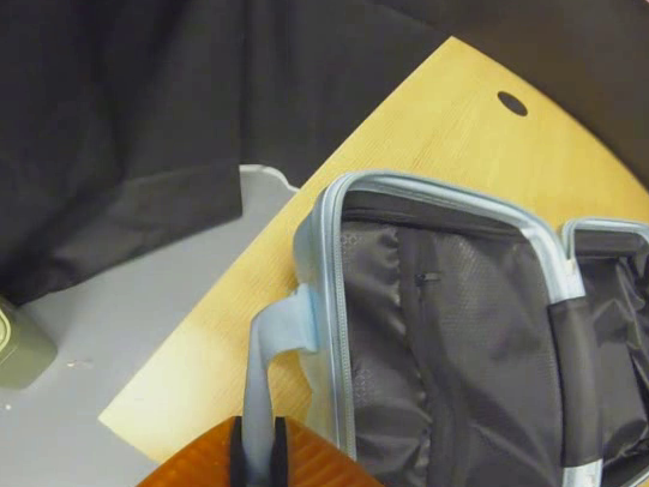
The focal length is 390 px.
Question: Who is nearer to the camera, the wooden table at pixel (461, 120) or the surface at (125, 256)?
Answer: The wooden table at pixel (461, 120), it seems.

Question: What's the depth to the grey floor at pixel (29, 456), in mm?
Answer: 570 mm or so.

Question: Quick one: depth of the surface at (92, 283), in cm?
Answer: Close to 82.9 cm.

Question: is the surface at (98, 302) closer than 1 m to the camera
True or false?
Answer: True.

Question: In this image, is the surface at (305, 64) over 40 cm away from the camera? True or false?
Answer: True.

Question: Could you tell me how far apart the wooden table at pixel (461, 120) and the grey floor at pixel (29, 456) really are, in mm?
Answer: About 1134 mm.

